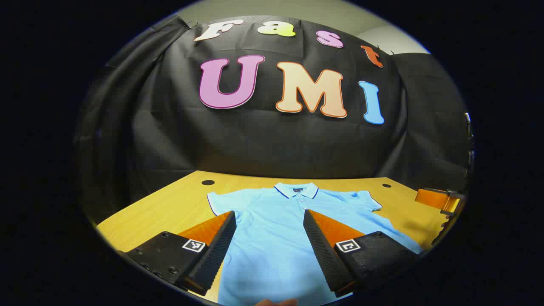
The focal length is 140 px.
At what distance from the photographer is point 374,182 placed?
0.54 meters

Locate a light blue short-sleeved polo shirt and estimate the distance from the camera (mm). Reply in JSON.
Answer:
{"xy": [272, 229], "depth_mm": 258}

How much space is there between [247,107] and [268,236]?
524 mm

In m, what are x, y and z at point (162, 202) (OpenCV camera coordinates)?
(-0.324, 0.154, 0.283)

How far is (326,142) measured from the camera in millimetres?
570

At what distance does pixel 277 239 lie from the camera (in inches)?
8.87

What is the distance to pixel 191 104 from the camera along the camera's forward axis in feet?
1.68

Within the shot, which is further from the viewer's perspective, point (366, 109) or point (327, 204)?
point (366, 109)

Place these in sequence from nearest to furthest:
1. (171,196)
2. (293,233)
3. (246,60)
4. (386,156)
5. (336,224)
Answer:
(336,224) < (293,233) < (171,196) < (246,60) < (386,156)

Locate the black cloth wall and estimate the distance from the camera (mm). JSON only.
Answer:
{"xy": [254, 144], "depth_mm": 576}

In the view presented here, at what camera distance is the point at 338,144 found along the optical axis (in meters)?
0.57

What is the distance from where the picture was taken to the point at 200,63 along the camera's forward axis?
450 mm

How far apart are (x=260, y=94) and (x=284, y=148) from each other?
27.8 cm

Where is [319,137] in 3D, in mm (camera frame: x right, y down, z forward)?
(207, -95, 565)

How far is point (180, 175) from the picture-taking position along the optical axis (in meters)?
0.59

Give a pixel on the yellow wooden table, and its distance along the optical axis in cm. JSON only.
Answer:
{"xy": [169, 208], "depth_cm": 26.7}

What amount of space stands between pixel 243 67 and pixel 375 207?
0.78 m

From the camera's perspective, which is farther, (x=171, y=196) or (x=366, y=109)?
(x=366, y=109)

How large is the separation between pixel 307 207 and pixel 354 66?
0.79 meters

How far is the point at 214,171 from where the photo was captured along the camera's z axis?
0.61 metres
